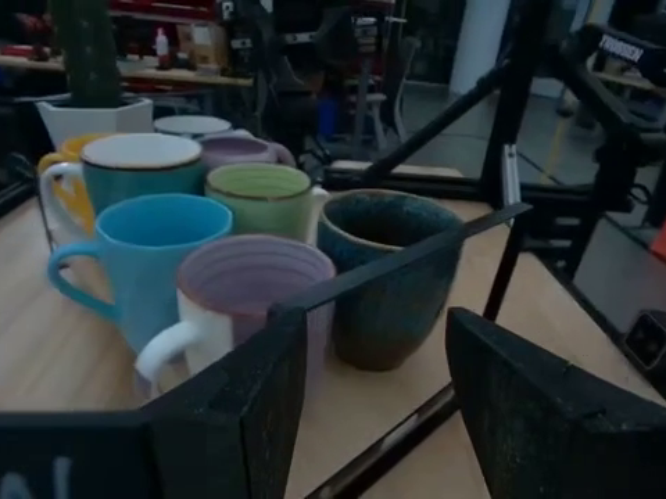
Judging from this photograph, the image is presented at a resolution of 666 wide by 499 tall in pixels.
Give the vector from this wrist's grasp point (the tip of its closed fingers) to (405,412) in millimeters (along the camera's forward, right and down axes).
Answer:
(181, 35, 86)

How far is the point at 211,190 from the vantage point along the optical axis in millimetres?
343

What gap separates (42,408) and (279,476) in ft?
1.039

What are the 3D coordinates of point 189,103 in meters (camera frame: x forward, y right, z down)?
(3.063, -0.970, -0.991)

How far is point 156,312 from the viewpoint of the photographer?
11.61 inches

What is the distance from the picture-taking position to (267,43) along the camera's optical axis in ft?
1.692

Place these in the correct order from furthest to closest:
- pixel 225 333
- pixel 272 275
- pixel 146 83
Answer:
pixel 146 83
pixel 272 275
pixel 225 333

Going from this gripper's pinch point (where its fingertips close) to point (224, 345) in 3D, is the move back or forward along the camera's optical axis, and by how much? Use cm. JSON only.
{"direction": "forward", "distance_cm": 10.7}

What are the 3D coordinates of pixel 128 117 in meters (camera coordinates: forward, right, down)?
(0.594, -0.268, -0.174)

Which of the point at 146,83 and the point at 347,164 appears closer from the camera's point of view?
the point at 347,164

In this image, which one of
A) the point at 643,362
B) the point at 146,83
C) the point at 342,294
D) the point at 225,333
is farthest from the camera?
the point at 146,83

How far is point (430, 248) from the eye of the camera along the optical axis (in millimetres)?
216

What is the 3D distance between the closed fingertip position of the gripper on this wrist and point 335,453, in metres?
0.176

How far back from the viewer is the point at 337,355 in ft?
1.093

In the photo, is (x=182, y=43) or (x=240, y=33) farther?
(x=182, y=43)

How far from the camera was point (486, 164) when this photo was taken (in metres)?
0.783

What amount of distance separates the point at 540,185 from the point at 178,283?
761mm

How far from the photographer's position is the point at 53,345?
38.1 centimetres

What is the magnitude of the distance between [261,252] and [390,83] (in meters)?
3.030

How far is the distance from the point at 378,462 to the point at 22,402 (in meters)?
0.254

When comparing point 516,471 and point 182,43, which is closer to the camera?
point 516,471

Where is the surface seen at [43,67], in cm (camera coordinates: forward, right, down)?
(254.1, -162.1, -102.4)

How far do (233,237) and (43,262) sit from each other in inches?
13.49

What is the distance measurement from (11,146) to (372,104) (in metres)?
2.177

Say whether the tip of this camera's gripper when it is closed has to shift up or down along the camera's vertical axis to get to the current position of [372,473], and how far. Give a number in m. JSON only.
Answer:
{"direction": "down", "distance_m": 0.127}

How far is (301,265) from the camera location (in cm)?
28.4

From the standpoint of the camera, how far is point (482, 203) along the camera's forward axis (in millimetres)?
799
